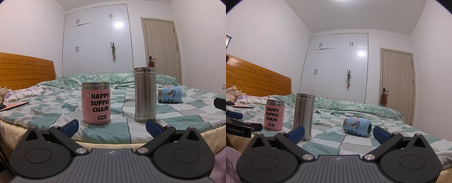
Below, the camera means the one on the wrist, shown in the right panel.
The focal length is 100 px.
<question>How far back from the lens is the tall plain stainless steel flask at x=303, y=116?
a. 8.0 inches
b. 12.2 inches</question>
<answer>b</answer>
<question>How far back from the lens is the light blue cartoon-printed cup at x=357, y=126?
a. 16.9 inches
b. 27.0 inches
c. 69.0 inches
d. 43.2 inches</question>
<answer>a</answer>
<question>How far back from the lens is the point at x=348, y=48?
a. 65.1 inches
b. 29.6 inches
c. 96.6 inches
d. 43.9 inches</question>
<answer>c</answer>
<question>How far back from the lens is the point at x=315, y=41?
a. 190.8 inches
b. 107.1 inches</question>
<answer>b</answer>
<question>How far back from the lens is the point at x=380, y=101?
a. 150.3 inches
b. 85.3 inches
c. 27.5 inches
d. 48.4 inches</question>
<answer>b</answer>
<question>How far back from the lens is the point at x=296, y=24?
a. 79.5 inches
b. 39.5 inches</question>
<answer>a</answer>
